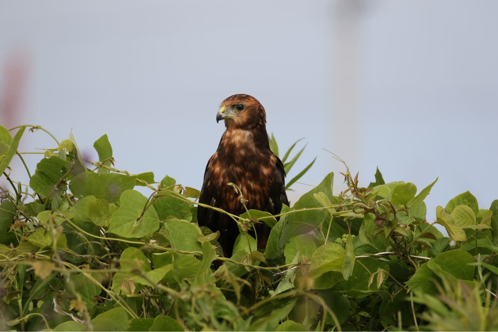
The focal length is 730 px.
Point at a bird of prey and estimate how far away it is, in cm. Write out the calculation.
Location: (242, 172)
Opposite edges: (230, 256), (248, 94)
Size in pixels = √((248 − 230)² + (256 − 94)²) = 163 px
Real size ≈ 35.6 cm
Depth = focal length × real size / size in pixels = 730 × 35.6 / 163 = 159.4 cm
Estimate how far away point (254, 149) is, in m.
1.633
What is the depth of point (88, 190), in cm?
118.2
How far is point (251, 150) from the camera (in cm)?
162.7
